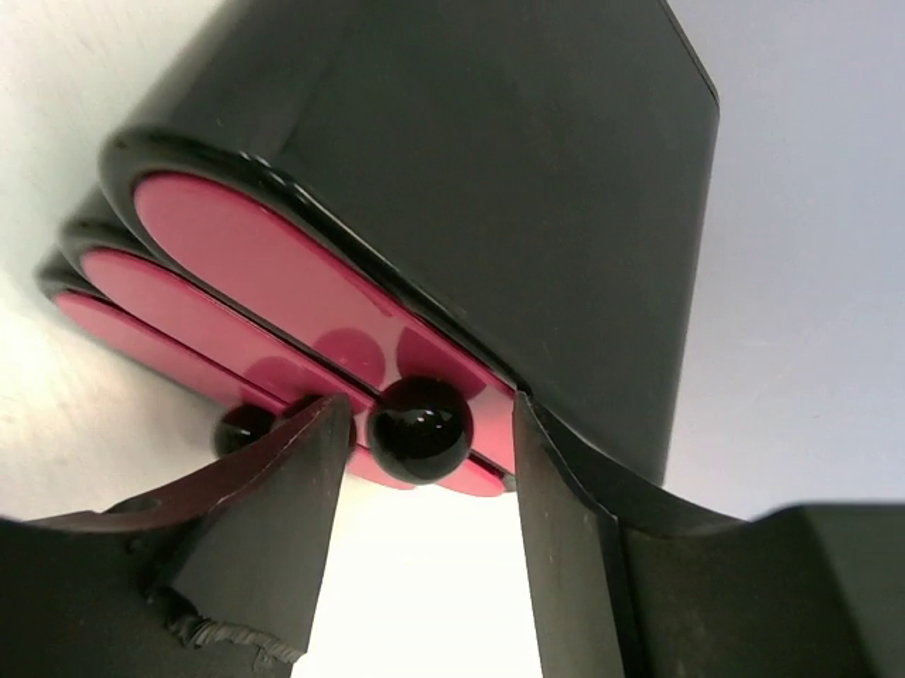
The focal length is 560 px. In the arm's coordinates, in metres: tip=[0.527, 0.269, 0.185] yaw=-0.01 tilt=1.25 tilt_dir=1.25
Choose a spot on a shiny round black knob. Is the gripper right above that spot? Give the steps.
Shiny round black knob: at (420, 427)
Spot straight below the gripper: (429, 408)
Error right in the picture ≈ -0.004 m
Error up in the picture ≈ -0.006 m
Picture right, in the arm's axes = (cos(yaw), sin(yaw)) = (cos(-0.01), sin(-0.01)) = (1.000, -0.010)
Picture up, in the arm's axes = (-sin(yaw), cos(yaw)) = (0.010, 1.000)
Move = error right × picture right + error up × picture up = -0.004 × (1.000, -0.010) + (-0.006) × (0.010, 1.000) = (-0.004, -0.006) m
Goal = tip + move = (0.527, 0.269) + (-0.004, -0.006) = (0.523, 0.263) m
Length of the move = √((-0.004)² + (-0.006)²) = 0.007 m
Lined up (within 0.02 m)? 0.007 < 0.02, so yes
